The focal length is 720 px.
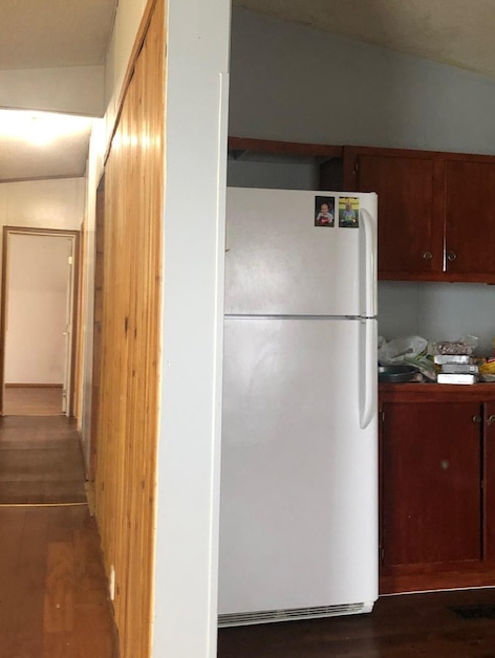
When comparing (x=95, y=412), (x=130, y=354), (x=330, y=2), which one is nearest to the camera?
(x=130, y=354)

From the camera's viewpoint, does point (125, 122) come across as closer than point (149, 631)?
No

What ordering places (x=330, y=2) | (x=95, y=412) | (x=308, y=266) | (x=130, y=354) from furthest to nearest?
1. (x=95, y=412)
2. (x=330, y=2)
3. (x=308, y=266)
4. (x=130, y=354)

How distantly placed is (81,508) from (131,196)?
2.26 metres

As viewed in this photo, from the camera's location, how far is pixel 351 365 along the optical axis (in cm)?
284

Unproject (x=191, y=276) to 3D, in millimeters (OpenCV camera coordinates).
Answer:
(-138, -131, 1773)

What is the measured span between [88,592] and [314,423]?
3.76 ft

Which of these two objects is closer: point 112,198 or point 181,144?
point 181,144

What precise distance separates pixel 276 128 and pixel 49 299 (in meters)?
6.93

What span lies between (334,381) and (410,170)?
1251 millimetres

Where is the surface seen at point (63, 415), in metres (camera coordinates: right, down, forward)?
(-1.95, 0.91, 7.67)

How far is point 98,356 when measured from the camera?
13.6ft

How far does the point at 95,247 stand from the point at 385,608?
2.79m

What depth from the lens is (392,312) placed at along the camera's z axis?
379 cm

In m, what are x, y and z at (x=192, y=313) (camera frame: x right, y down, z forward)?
(-0.14, -0.04, 1.78)

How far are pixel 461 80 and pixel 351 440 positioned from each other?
2.25 meters

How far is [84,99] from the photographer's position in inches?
168

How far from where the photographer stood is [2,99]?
4.17 m

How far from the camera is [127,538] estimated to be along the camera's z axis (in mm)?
2345

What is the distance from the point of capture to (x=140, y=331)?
84.6 inches

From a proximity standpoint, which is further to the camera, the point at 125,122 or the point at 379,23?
the point at 379,23

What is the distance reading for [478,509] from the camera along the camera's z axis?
3209 millimetres

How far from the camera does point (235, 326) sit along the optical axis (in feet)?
9.02
